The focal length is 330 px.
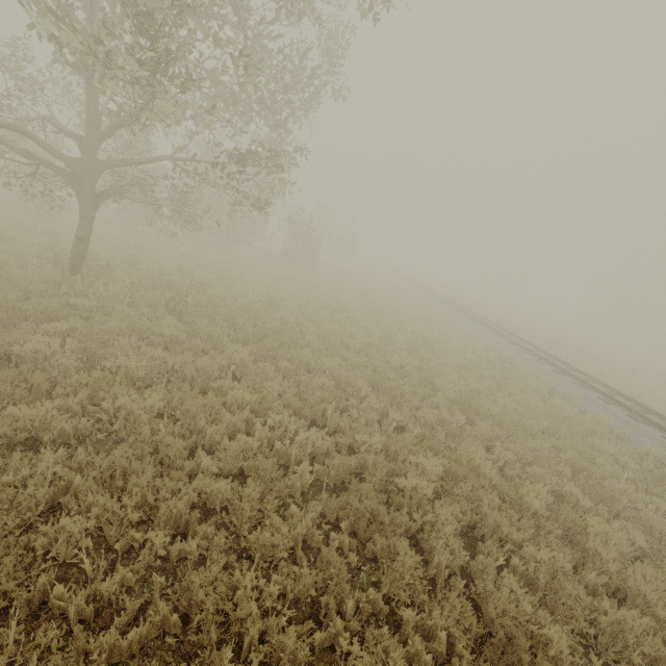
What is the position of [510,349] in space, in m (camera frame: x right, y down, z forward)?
(9.27, 0.84, 17.39)

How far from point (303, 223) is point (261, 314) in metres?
13.2

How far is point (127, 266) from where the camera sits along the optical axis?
12078mm

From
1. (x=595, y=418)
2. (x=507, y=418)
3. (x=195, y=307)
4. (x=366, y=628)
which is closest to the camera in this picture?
(x=366, y=628)

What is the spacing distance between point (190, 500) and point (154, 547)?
0.57 meters

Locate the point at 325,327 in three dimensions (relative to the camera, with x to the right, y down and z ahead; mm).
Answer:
(-282, -207, 12023)

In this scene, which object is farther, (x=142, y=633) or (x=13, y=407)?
(x=13, y=407)

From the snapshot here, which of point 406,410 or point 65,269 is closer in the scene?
point 406,410

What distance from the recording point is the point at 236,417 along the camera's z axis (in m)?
5.70

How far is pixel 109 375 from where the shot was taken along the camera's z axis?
17.9ft

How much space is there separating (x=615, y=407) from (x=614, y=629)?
11.0m

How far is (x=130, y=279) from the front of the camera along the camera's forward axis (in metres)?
10.2

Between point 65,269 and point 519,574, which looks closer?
point 519,574

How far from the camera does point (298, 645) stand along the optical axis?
2.95 metres

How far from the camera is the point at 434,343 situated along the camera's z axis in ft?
47.9

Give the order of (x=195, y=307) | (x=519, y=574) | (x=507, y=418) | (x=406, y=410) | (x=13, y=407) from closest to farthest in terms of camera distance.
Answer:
(x=13, y=407), (x=519, y=574), (x=406, y=410), (x=507, y=418), (x=195, y=307)

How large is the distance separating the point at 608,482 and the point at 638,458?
4066 mm

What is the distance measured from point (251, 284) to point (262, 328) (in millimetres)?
6108
